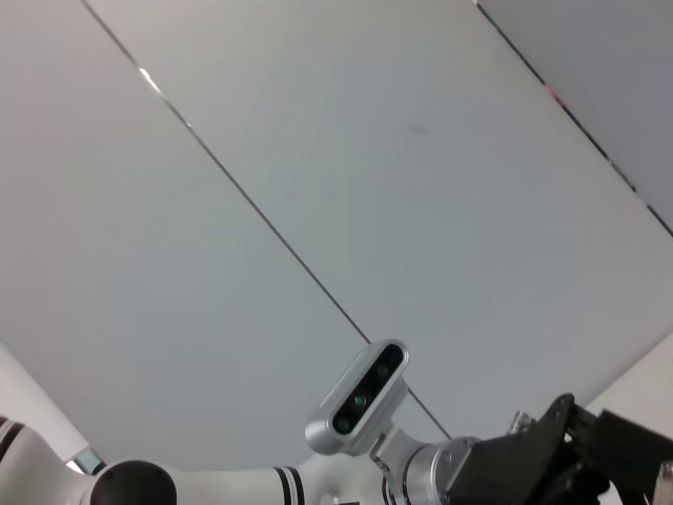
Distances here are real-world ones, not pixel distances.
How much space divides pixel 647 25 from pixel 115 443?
831 mm

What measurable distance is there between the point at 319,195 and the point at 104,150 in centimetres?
29.1

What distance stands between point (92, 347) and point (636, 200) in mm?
759

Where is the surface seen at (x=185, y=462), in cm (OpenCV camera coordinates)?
(-21.3, 28.0, 86.3)

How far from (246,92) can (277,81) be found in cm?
4.3

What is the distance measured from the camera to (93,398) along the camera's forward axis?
859mm

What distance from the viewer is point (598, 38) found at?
0.77 meters

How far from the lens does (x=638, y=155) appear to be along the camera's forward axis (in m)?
0.82

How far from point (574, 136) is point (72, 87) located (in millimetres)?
675

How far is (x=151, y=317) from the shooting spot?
2.823 ft

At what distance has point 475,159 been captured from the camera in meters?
0.87

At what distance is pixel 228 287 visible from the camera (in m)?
0.86

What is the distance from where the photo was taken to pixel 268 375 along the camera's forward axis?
2.824 feet

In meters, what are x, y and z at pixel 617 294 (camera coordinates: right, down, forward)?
(0.371, 0.054, 0.869)

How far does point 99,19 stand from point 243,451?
606 mm

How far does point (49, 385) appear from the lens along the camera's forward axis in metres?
0.85

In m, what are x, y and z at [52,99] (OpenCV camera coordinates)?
(-0.386, -0.205, 0.851)

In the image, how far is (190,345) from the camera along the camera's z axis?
2.825 ft
